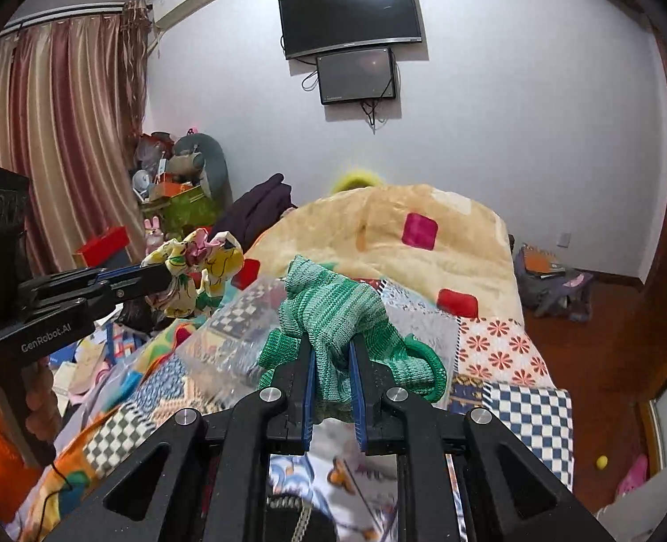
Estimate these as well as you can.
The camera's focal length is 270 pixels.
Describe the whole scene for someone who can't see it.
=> Black gripper arms reach in from the bottom of the view and a knitted item is between their tips, with another gripper at the left holding a patterned cloth. Behind them is a bed covered with mixed patterned fabrics and a clear plastic container. The room has a pale wall with screens on it, striped curtains and a reddish-brown floor.
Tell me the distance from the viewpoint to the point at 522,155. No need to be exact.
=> 109 centimetres
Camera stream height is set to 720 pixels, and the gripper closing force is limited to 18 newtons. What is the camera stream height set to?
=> 720 pixels
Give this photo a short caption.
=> Gripper holding knitted fabric over a cluttered bed
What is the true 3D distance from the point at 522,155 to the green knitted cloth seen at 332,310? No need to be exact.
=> 153 centimetres
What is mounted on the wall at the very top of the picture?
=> It is a flat black screen that looks like a television.
